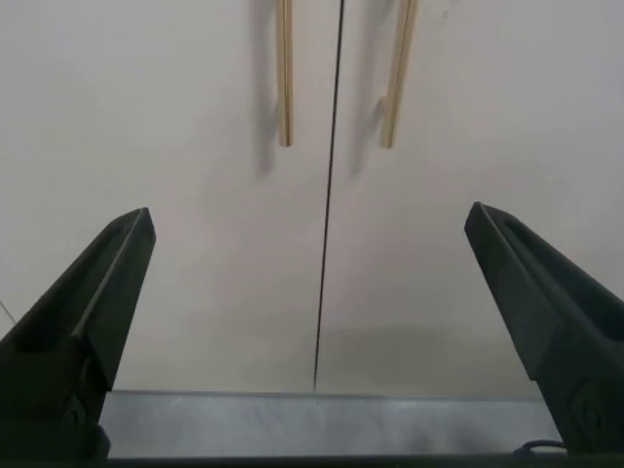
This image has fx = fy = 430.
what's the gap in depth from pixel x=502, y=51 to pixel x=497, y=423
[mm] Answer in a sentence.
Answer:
It's 452 mm deeper.
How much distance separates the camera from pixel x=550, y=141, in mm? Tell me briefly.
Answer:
380 mm.
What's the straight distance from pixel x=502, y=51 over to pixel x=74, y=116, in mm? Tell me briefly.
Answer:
Close to 338 mm.
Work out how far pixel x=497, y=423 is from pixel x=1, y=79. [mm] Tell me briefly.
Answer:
Just about 868 mm.
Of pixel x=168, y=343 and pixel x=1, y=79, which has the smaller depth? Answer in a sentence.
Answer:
Pixel x=1, y=79 is closer to the camera.
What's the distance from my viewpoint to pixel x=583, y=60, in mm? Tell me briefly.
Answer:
Approximately 333 mm.
